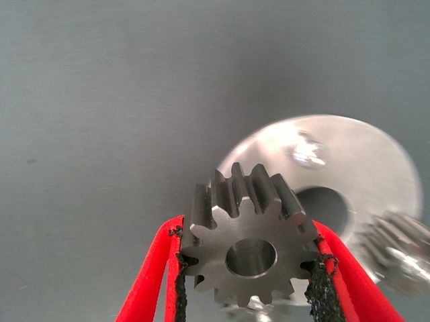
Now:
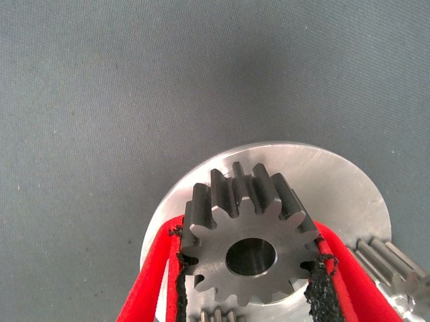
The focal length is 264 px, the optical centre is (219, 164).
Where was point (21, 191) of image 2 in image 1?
[131, 116]
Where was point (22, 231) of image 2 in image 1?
[123, 150]
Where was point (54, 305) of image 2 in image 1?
[128, 219]
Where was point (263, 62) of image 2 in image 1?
[342, 47]
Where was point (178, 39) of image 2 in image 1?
[282, 17]
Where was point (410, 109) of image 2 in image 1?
out of view
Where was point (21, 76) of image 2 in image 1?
[158, 25]
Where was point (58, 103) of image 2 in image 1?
[180, 51]
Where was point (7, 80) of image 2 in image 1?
[147, 27]
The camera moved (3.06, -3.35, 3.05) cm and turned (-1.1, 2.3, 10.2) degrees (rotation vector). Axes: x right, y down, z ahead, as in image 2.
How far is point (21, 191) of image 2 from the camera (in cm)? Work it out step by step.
Match in image 1: (131, 116)
Lens distortion: small
Without the rotation = (131, 116) rotated by (1.1, -2.3, -10.2) degrees = (111, 128)
Parallax in x = 111 - 21 = 90 px
Pixels from centre = 111 - 219 = -108 px
Depth = (focal length × move right - pixels from centre × move ahead) / parallax = (264 × 3.06 - (-108) × 3.05) / 90 = (807.84 - (-329.4)) / 90 = 1137.24 / 90 = 12.6 cm
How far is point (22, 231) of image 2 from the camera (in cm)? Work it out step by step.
Match in image 1: (123, 150)
Lens distortion: small
Without the rotation = (123, 150) rotated by (1.1, -2.3, -10.2) degrees = (109, 163)
Parallax in x = 109 - 22 = 87 px
Pixels from centre = 109 - 219 = -110 px
Depth = (focal length × move right - pixels from centre × move ahead) / parallax = (264 × 3.06 - (-110) × 3.05) / 87 = (807.84 - (-335.5)) / 87 = 1143.34 / 87 = 13.1 cm
